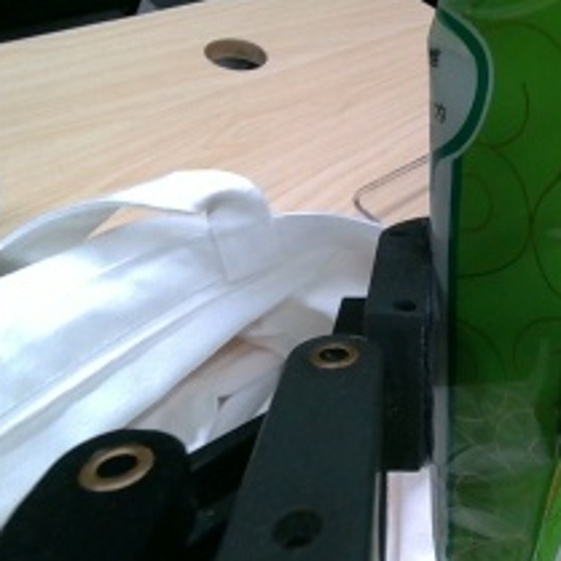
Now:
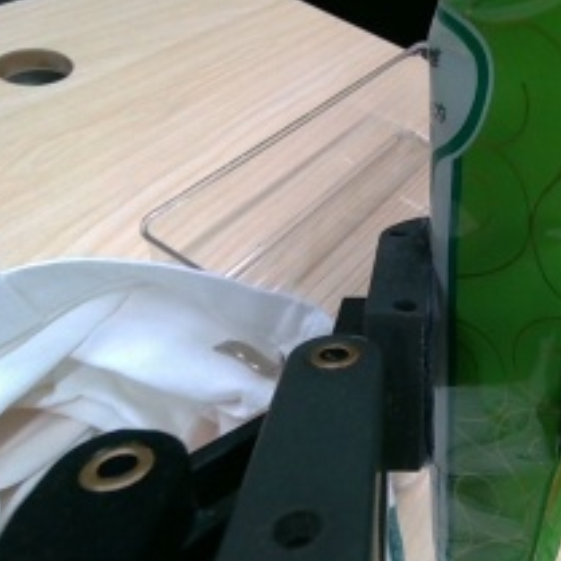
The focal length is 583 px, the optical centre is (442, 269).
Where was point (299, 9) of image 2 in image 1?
hidden
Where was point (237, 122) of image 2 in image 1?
[400, 124]
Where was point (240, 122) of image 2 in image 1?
[402, 124]
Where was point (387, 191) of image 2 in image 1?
hidden
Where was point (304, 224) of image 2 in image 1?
hidden
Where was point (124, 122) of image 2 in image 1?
[307, 111]
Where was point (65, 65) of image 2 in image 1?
[259, 56]
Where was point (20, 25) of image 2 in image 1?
[226, 17]
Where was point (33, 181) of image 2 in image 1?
[234, 150]
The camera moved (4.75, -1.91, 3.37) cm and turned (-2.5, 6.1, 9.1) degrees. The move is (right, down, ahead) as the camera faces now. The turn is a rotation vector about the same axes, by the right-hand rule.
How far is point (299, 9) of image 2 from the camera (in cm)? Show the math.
Same point in image 1: hidden, so can't triangulate
Depth by eye ≈ 56.4 cm
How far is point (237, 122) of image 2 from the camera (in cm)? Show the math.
Same point in image 1: (400, 124)
Lens distortion: small
With the camera's turn undone = (400, 124) rotated by (2.5, -6.1, -9.1) degrees = (311, 108)
Disparity in x = 311 − 237 = 74 px
Pixels from centre = 311 − 442 = -131 px
Depth = (focal length × move right − pixels from centre × move ahead) / disparity = (583 × 4.75 − (-131) × 3.37) / 74 = (2769.25 − (-441.47)) / 74 = 3210.72 / 74 = 43.4 cm
